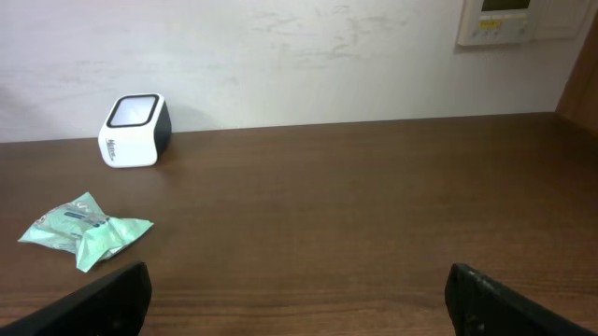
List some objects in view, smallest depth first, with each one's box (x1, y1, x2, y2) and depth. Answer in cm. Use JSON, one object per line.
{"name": "light green plastic packet", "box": [19, 192, 153, 273], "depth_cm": 32.6}
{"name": "white cube device", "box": [98, 93, 172, 168], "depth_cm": 48.4}
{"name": "white wall control panel", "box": [458, 0, 546, 46], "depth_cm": 54.7}

